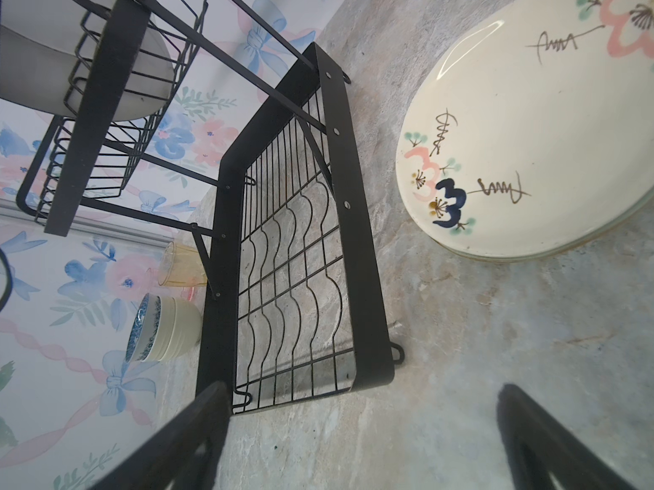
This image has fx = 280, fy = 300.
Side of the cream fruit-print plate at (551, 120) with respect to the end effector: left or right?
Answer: Should be right.
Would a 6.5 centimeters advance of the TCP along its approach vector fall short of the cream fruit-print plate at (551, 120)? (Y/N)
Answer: Y
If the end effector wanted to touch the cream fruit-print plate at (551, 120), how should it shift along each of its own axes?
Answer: Move 14.0 centimeters to the right, 6.6 centimeters up and 15.6 centimeters forward.
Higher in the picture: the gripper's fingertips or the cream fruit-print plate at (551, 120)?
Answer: In the picture, the cream fruit-print plate at (551, 120) appears higher than the gripper's fingertips.
